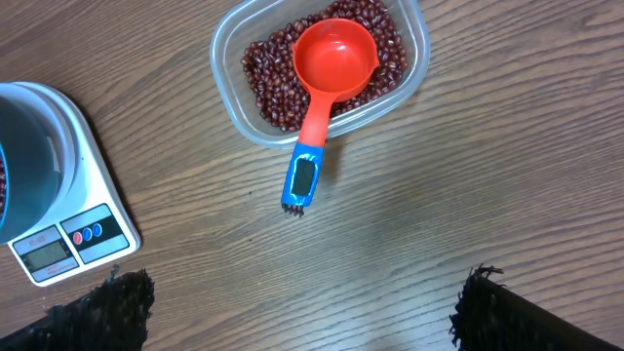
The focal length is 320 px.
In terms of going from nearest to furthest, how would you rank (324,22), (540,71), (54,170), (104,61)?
(324,22) < (540,71) < (54,170) < (104,61)

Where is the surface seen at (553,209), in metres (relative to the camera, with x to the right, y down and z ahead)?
(0.222, 0.032, 0.285)

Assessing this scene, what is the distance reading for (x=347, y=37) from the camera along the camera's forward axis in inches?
10.20

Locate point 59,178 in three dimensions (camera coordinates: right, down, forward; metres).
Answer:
(-0.256, 0.005, 0.322)

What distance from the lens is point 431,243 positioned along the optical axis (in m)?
0.31

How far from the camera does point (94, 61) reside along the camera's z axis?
0.35 m

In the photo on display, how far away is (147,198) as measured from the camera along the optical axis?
1.162ft

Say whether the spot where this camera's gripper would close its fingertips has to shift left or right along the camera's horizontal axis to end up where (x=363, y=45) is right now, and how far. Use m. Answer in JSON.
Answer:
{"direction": "right", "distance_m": 0.043}

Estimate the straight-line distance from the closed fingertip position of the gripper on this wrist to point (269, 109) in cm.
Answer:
22.0

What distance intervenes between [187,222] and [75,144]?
5.66 inches

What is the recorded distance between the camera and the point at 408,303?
318 millimetres

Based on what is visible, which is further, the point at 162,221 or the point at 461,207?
the point at 162,221

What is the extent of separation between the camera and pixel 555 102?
0.28m

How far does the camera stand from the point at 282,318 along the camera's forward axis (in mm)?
343

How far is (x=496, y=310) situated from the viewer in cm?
7.8

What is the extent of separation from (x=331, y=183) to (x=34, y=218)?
0.948 feet

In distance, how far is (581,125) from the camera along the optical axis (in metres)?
0.27

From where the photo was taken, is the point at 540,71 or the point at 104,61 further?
the point at 104,61

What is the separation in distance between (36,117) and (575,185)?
0.51 meters

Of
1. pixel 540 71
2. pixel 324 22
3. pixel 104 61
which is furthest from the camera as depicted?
pixel 104 61

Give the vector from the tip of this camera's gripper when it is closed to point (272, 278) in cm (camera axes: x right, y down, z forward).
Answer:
(-3.9, 7.7, 24.5)

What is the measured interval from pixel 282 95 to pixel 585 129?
10.57 inches

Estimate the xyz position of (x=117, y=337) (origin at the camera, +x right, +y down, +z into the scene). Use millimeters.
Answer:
(-50, 42, 81)

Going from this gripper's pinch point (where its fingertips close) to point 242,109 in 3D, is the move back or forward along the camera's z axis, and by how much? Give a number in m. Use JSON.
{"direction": "forward", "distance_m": 0.160}

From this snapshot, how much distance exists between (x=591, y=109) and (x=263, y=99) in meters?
0.29

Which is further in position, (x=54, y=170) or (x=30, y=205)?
(x=54, y=170)

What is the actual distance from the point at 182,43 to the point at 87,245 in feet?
0.82
